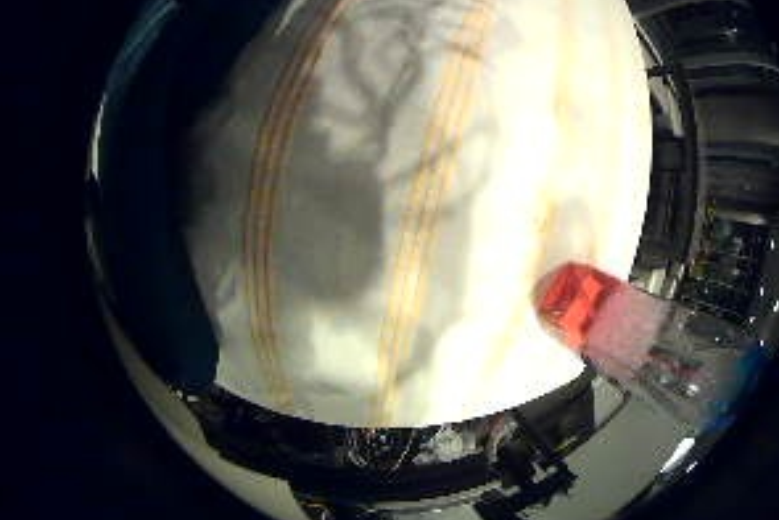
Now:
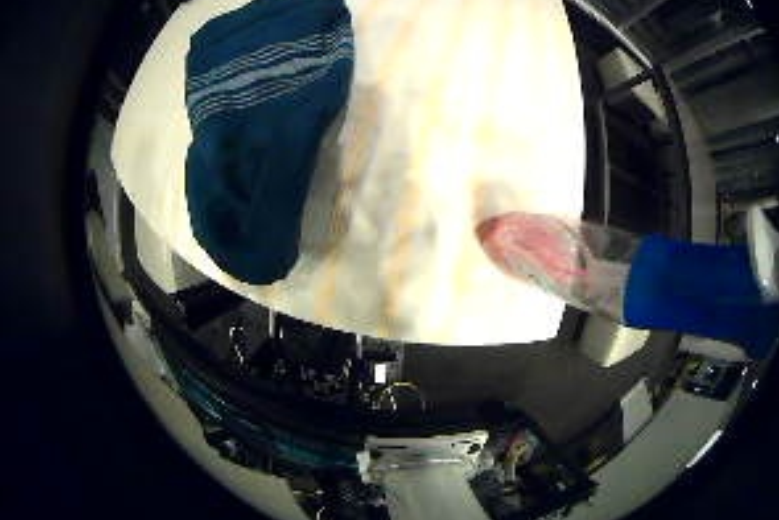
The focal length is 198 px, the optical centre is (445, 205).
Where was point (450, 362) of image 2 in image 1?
hidden
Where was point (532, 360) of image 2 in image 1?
hidden
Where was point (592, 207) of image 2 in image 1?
hidden
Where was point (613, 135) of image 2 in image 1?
hidden
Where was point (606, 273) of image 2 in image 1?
moved
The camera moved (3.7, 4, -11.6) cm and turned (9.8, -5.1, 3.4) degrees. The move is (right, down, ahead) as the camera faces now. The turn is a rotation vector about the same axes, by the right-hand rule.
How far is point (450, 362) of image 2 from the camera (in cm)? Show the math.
Same point in image 1: hidden, so can't triangulate
Depth by eye ≈ 84.6 cm
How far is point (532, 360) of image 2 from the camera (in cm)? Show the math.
Same point in image 1: hidden, so can't triangulate
Depth by eye ≈ 94.3 cm
